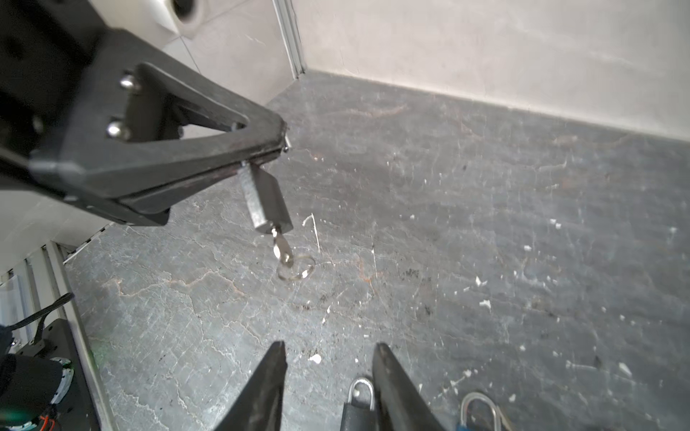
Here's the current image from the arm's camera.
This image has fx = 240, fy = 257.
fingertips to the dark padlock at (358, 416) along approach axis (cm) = 6
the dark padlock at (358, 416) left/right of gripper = right
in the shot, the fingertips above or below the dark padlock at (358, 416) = above
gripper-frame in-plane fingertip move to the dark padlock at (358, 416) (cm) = 3 right, 17 down
